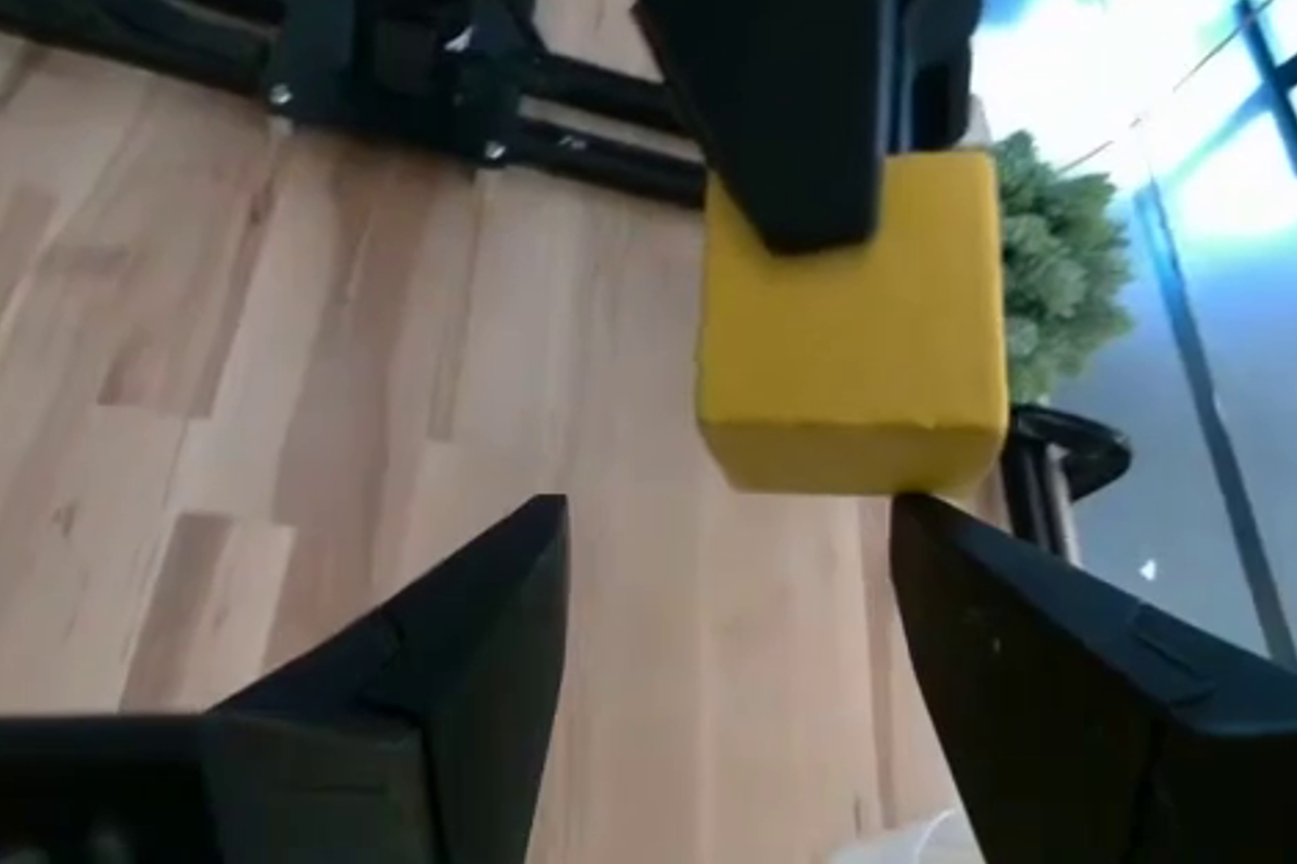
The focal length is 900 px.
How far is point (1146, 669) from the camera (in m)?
0.063
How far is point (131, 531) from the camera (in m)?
0.344
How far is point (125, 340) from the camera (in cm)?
37.7
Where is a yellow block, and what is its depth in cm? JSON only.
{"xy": [854, 401], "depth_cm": 9.5}
